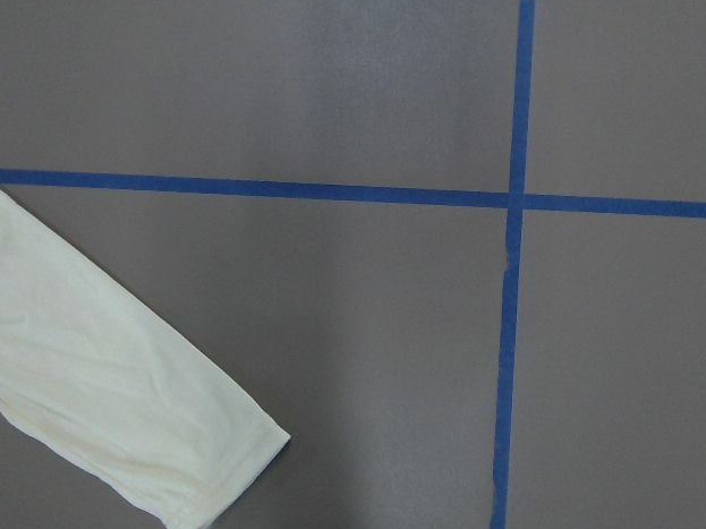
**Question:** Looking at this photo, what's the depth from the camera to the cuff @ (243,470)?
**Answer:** about 339 millimeters

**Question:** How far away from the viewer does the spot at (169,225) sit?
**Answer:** about 346 millimeters

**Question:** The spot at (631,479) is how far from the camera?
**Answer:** about 337 millimeters

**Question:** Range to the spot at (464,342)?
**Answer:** about 340 millimeters

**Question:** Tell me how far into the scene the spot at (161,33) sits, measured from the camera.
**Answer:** about 344 millimeters

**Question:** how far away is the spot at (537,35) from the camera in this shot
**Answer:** about 335 millimeters

